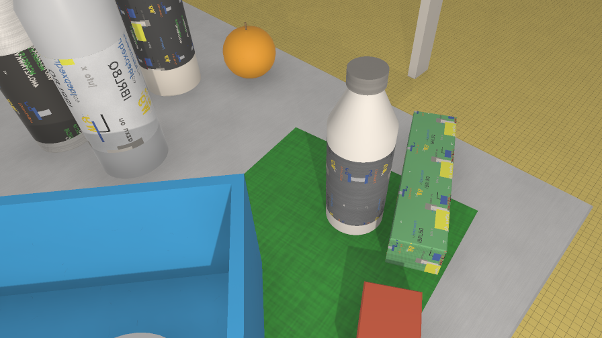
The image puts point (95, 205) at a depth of 281 mm.
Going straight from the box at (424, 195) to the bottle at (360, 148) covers 101 mm.
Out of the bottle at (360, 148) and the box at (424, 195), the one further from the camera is the box.
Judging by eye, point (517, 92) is 1612 mm from the camera.
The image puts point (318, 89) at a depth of 554 mm.
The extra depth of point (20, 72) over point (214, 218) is 103 mm.
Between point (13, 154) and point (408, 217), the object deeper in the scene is point (13, 154).
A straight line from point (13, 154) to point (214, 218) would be 337 mm long.
